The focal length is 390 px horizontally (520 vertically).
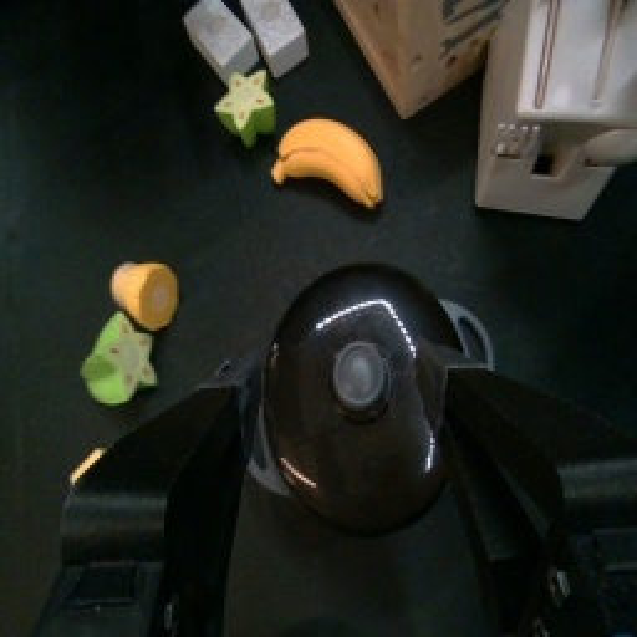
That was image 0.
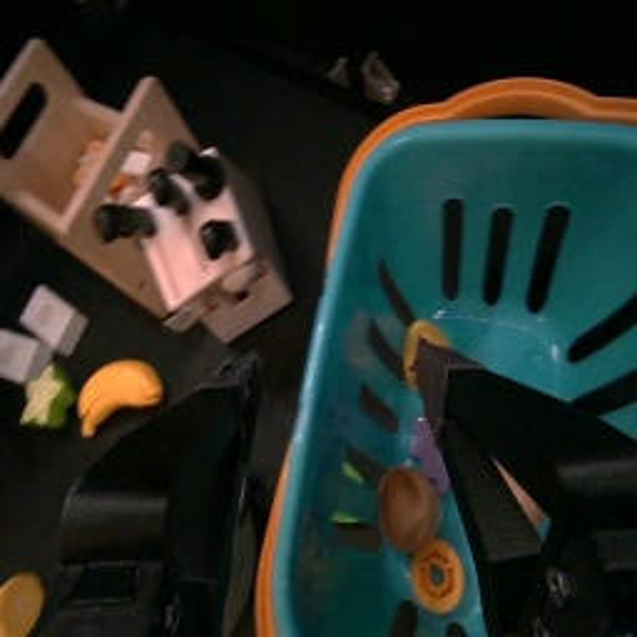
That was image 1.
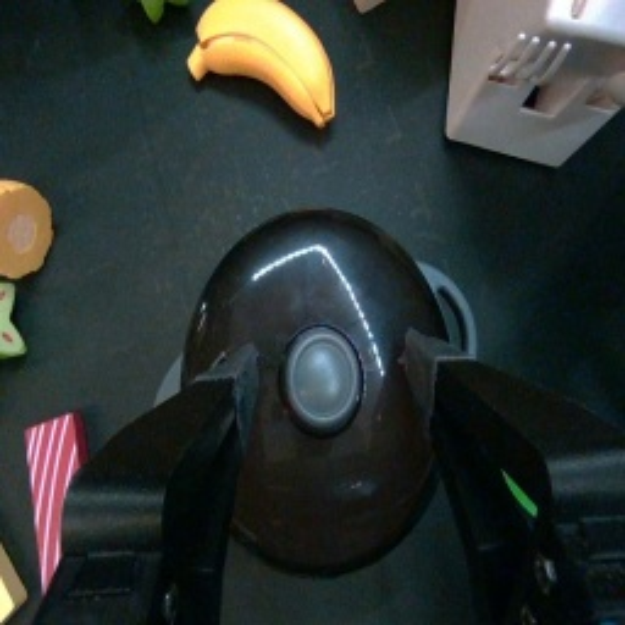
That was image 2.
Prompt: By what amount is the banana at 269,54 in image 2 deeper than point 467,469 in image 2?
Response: 99 millimeters

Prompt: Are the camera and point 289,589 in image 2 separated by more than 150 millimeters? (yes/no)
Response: Yes

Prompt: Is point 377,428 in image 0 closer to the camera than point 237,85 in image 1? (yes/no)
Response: Yes

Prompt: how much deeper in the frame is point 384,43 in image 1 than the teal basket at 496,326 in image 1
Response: 76 millimeters

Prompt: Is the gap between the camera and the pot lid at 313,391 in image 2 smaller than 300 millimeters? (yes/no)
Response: Yes

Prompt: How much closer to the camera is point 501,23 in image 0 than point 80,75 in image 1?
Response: 325 millimeters

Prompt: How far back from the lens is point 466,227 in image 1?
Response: 265 millimeters

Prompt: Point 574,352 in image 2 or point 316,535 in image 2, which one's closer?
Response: Point 316,535 in image 2

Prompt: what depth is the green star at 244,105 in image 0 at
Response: 317 millimeters

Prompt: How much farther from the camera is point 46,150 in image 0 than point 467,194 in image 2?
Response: 153 millimeters

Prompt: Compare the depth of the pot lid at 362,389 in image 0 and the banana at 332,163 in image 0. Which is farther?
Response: The banana

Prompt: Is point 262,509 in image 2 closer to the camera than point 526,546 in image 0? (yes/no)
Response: No

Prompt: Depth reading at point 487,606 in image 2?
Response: 98 millimeters

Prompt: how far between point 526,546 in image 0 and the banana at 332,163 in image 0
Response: 237 millimeters

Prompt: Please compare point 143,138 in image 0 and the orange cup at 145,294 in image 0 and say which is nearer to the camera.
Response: The orange cup at 145,294 in image 0

